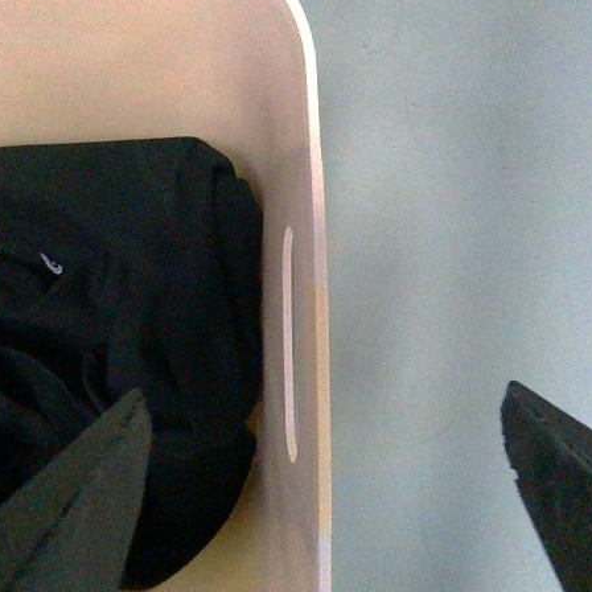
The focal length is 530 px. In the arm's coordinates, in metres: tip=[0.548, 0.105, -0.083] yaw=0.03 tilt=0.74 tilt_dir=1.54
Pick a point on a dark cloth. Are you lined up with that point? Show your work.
Dark cloth: pixel (77, 275)
Going straight down, the gripper lands at: (264, 396)
Offset right in the image ≈ -0.107 m
Offset up in the image ≈ 0.066 m
Image right, in the arm's axes = (cos(yaw), sin(yaw)) = (cos(0.03), sin(0.03)) = (1.000, 0.030)
Image up, in the arm's axes = (-sin(yaw), cos(yaw)) = (-0.030, 1.000)
Move = offset right · image right + offset up · image up = -0.107 · (1.000, 0.030) + 0.066 · (-0.030, 1.000) = (-0.109, 0.063) m
Target = tip + move = (0.548, 0.105) + (-0.109, 0.063) = (0.439, 0.168) m
Distance to move = √((-0.109)² + 0.063²) = 0.126 m
Lined up (within 0.02 m)? 0.126 ≥ 0.02, so no
